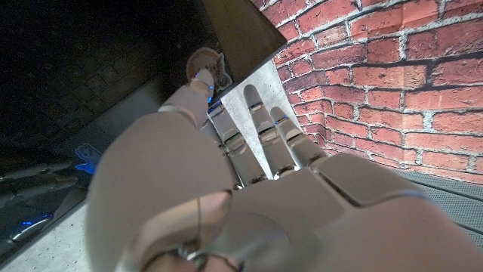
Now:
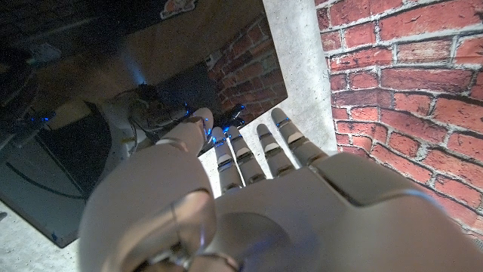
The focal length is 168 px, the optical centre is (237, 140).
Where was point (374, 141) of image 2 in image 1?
[325, 115]
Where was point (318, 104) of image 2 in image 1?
[276, 96]
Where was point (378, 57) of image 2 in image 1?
[305, 47]
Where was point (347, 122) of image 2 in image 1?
[301, 104]
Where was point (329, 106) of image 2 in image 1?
[285, 95]
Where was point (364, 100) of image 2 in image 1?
[308, 83]
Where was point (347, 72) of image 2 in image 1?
[288, 64]
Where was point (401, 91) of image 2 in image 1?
[329, 69]
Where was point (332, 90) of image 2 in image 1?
[282, 81]
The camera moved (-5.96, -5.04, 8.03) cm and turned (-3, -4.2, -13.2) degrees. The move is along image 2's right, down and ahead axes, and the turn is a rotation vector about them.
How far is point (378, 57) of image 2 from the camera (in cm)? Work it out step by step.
Same point in image 1: (305, 47)
Lens distortion: small, but non-square pixels can throw off triangulation
Estimated depth ≈ 51.2 cm
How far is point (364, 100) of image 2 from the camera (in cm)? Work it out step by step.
Same point in image 1: (308, 83)
Lens distortion: small, but non-square pixels can throw off triangulation
Estimated depth ≈ 61.7 cm
